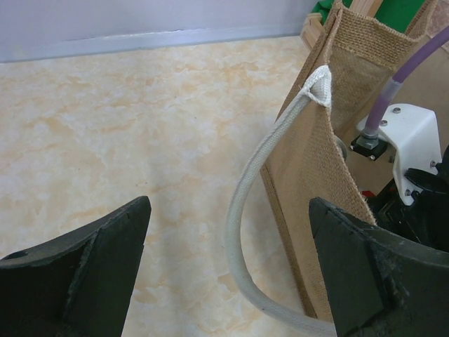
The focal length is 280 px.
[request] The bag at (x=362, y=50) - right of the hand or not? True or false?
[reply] true
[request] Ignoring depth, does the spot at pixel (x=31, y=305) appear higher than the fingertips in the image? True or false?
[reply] false
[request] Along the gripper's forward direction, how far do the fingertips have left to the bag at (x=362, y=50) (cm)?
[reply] 15 cm
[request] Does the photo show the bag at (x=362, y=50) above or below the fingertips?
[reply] above
